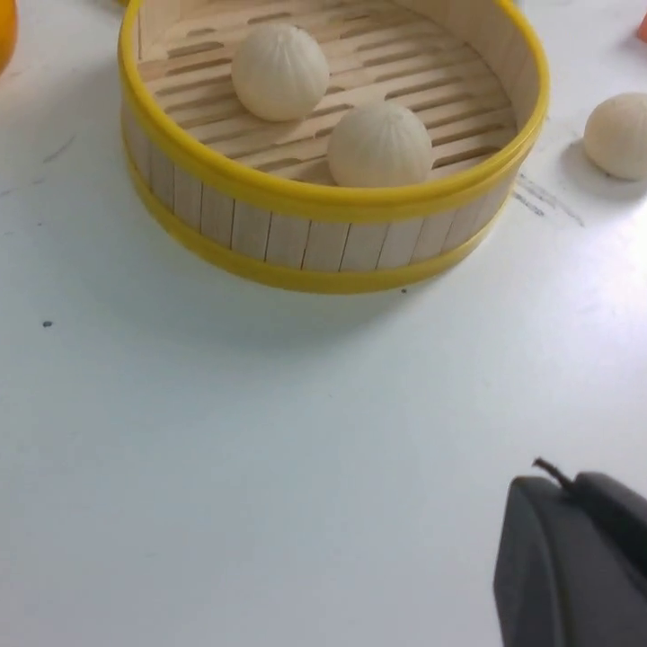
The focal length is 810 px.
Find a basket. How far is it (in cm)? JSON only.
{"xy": [334, 202], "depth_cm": 36.0}
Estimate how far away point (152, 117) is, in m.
0.383
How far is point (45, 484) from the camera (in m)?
0.341
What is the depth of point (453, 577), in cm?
33.1
